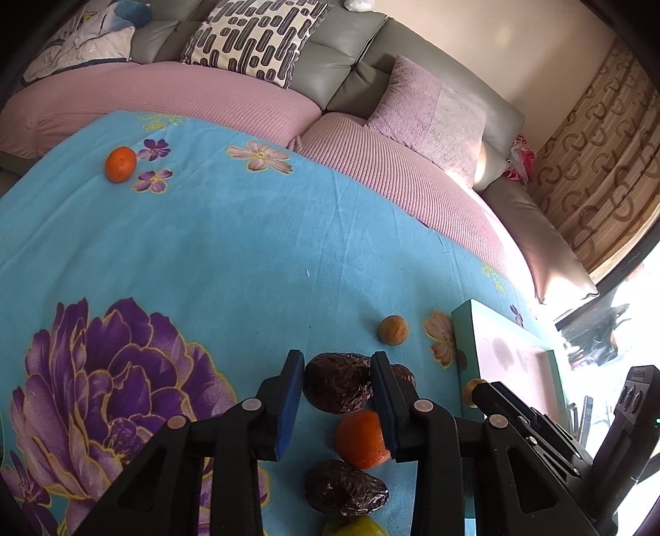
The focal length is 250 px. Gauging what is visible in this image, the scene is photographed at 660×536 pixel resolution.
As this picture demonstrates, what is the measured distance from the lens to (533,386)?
28.8cm

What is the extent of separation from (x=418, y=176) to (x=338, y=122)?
27.7 cm

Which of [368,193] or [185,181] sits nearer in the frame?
[185,181]

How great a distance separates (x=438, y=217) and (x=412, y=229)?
14.4 centimetres

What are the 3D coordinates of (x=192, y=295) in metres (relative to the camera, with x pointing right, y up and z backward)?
(-0.097, -0.003, -0.153)

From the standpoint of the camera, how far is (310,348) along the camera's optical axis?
6.89 inches

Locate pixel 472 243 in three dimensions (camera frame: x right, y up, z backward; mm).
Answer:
(281, 96, -458)

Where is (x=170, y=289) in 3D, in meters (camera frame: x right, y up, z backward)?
(-0.111, 0.001, -0.146)

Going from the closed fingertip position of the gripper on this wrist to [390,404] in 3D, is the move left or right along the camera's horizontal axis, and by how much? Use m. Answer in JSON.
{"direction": "right", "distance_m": 0.019}

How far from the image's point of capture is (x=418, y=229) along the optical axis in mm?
353

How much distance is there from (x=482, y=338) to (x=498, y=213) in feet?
2.51

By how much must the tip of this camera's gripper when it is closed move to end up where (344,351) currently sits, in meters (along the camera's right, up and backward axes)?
(0.008, -0.011, -0.056)

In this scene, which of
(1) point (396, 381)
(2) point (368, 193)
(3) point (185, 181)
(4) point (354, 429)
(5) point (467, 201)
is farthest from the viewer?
(5) point (467, 201)

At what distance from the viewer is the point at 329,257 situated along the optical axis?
9.28 inches

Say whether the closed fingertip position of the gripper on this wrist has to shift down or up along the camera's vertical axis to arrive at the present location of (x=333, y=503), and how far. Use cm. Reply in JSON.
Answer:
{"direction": "down", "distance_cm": 7.3}

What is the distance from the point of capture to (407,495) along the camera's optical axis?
0.444ft

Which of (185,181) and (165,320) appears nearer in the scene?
(165,320)

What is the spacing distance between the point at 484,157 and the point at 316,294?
0.99m

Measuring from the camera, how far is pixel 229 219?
20.3 centimetres

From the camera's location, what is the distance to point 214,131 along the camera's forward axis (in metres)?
0.27

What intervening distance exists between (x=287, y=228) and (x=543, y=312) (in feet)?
2.23

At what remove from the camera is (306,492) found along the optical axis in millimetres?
102

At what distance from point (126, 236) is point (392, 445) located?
21.6 centimetres

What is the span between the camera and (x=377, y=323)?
8.60 inches

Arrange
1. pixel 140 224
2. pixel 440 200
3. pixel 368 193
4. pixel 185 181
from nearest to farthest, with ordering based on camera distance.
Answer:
pixel 140 224 < pixel 185 181 < pixel 368 193 < pixel 440 200

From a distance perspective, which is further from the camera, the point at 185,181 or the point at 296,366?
the point at 185,181

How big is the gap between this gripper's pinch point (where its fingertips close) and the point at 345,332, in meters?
0.07
